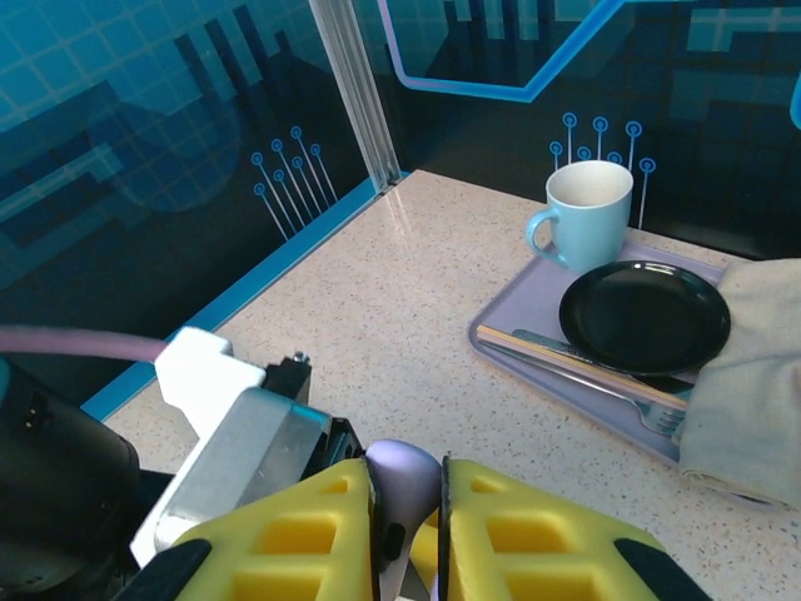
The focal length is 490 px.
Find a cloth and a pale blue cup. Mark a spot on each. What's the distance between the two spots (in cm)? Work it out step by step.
Cloth: pixel (751, 376), depth: about 37.8 cm
Pale blue cup: pixel (588, 213), depth: about 47.4 cm
Difference in the image plane: about 17.1 cm
Depth difference = 47.4 - 37.8 = 9.6 cm
Total distance = sqrt(difference in the image plane^2 + depth difference^2) = sqrt(17.1^2 + 9.6^2) = 19.6 cm
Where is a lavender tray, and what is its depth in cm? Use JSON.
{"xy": [531, 301], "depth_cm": 54.0}
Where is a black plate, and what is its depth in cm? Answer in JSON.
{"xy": [645, 313], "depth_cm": 47.9}
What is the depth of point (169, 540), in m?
0.097
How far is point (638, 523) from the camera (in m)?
0.367
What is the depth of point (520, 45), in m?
0.541
